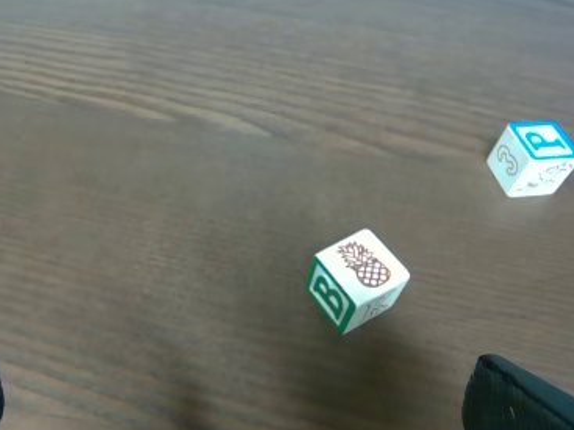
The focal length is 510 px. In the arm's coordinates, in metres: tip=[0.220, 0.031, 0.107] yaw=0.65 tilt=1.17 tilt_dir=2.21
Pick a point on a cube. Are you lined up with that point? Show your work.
Cube: pixel (358, 277)
Spot straight below the gripper: below the picture
Offset right in the picture ≈ 0.058 m
Offset up in the picture ≈ 0.080 m
Picture right, in the arm's axes = (cos(yaw), sin(yaw)) = (cos(0.65), sin(0.65)) = (0.796, 0.605)
Picture up, in the arm's axes = (-sin(yaw), cos(yaw)) = (-0.605, 0.796)
Move = offset right × picture right + offset up × picture up = 0.058 × (0.796, 0.605) + 0.080 × (-0.605, 0.796) = (-0.002, 0.099) m
New position = tip + move = (0.220, 0.031) + (-0.002, 0.099) = (0.218, 0.130) m
Length of the move = √((-0.002)² + 0.099²) = 0.099 m
Lined up (within 0.02 m)? 0.099 ≥ 0.02, so no
